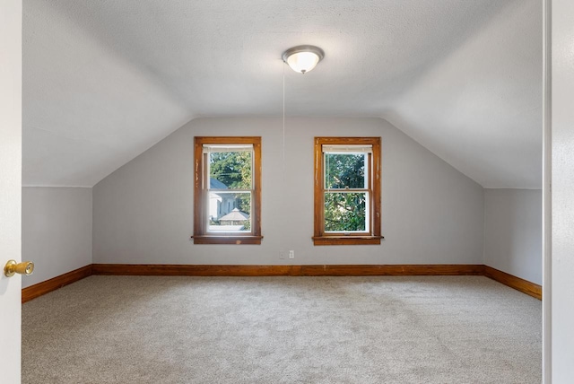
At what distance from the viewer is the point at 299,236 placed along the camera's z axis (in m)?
4.42

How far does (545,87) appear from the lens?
926 millimetres

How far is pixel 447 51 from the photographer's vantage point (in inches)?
94.0

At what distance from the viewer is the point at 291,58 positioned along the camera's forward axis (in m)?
2.44

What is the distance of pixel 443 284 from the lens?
157 inches

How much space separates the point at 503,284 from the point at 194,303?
12.9 ft

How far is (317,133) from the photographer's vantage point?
4.43 metres

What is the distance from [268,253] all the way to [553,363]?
3.69 metres

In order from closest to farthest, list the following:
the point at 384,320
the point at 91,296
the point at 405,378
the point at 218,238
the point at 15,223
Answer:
the point at 15,223, the point at 405,378, the point at 384,320, the point at 91,296, the point at 218,238

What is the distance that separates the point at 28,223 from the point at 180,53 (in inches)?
103

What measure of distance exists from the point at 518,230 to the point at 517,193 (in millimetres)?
462

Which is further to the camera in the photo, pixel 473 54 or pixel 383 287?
pixel 383 287

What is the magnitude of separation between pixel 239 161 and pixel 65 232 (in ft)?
8.03

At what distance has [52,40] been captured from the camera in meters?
1.97

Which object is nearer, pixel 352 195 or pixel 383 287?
pixel 383 287

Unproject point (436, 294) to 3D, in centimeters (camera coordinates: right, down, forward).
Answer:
(179, 123, 362)

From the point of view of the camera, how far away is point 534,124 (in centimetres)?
257

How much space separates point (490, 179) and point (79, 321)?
506 centimetres

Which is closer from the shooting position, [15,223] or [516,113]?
[15,223]

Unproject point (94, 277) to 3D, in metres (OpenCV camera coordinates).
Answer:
(-2.72, 1.21, 4.28)

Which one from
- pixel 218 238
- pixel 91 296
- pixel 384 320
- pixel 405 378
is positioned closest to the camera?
pixel 405 378

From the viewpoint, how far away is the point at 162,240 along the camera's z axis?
443 centimetres

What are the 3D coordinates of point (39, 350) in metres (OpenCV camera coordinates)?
(-1.89, 1.21, 2.31)
